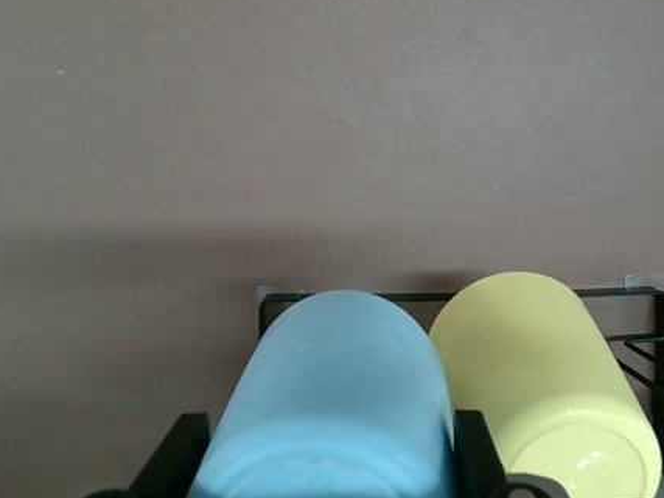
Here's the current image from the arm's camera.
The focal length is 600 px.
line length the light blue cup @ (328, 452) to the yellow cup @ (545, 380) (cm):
9.8
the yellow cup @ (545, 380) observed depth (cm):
19.3
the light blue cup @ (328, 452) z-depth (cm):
12.3
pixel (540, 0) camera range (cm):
31.7
